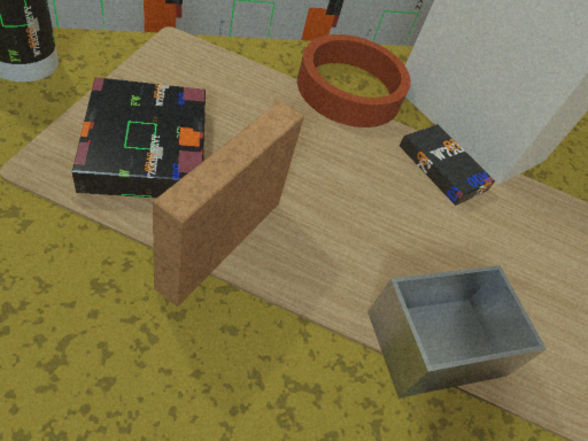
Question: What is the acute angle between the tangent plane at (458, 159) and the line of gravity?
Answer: 90°

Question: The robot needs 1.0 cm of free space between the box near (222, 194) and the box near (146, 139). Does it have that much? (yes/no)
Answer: Yes

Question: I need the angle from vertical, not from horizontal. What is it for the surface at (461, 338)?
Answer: 90°

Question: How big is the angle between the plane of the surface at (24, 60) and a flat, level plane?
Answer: 89°

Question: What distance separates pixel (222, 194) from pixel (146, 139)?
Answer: 11.0 cm

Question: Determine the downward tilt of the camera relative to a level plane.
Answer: 51°

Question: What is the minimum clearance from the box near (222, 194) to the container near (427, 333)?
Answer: 8.8 cm

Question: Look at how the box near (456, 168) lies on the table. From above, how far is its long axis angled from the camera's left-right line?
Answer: 57°

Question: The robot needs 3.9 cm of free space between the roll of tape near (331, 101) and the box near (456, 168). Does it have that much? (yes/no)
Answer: No

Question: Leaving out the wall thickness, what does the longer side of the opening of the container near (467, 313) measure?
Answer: 6.7 cm

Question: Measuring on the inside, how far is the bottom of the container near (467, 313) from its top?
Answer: 3.7 cm

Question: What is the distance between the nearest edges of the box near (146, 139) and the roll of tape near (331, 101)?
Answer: 8.5 cm

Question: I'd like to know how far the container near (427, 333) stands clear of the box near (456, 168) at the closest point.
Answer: 7.8 cm

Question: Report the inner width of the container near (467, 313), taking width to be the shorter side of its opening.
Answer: 4.8 cm

